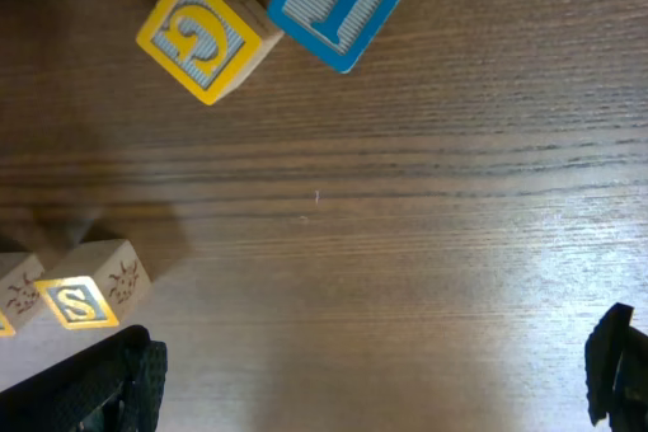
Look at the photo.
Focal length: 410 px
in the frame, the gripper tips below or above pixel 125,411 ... above
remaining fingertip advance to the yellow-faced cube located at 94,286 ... 3.1 in
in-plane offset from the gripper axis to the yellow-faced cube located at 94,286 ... 4.6 in to the left, then 1.6 in down
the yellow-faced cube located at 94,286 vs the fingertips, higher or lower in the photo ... higher
